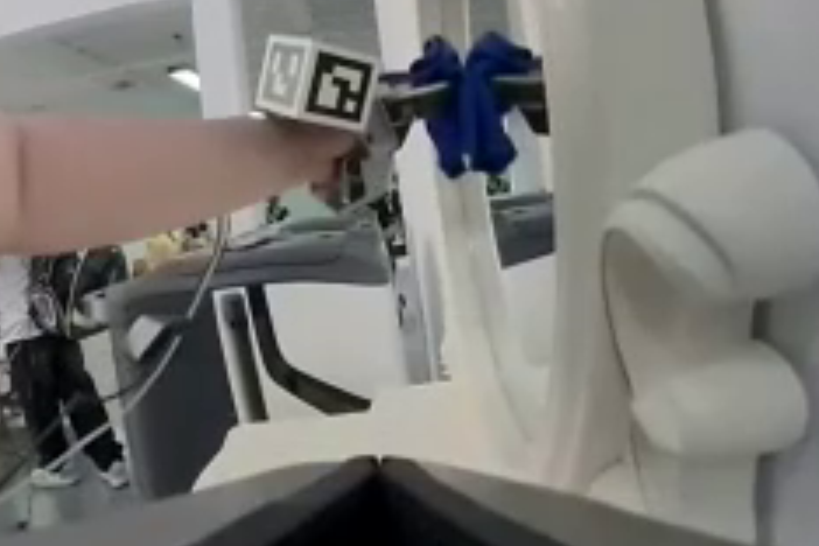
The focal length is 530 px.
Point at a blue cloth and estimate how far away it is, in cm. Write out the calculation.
Pixel: (463, 131)
Endpoints: (472, 52), (482, 174)
Apparent span = √((482 - 472)² + (174 - 52)²) = 122 px
True span ≈ 12.0 cm
Distance from the camera = focal length · true span / apparent span = 530 · 12.0 / 122 = 52.1 cm
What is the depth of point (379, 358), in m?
1.180
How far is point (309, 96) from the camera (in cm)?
42.3
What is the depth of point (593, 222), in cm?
16.9
